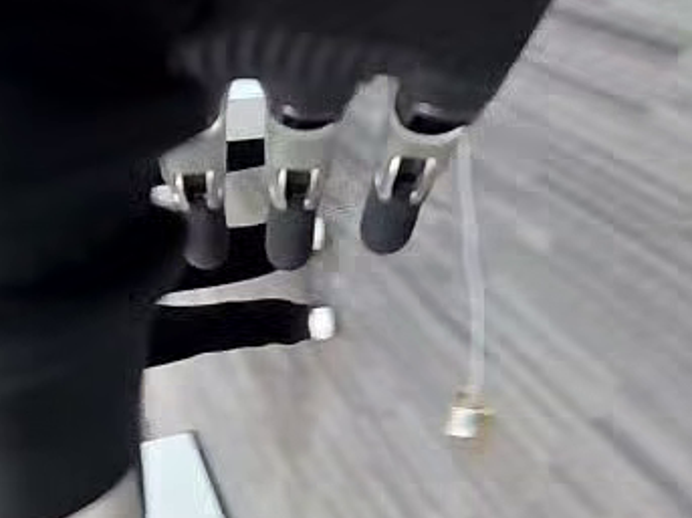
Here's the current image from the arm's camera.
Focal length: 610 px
Seen from the camera, point column 343, row 39 lies at a depth of 66 millimeters.
Comparing point column 634, row 1 with point column 469, row 103, the nearer to the camera is point column 469, row 103.
Point column 335, row 313 has a depth from the camera of 1498 millimeters.
Seen from the camera, point column 626, row 3 lies at a depth of 773 millimeters.
Between point column 299, row 33 and point column 293, row 47, the distance is 2 millimeters.
The segment joining point column 343, row 39 and point column 335, row 313 has a length of 1440 millimeters.
The camera's distance to point column 299, row 33 comes out to 64 millimeters.
The estimated distance from point column 626, row 3 to point column 634, row 1 is 11 millimeters.
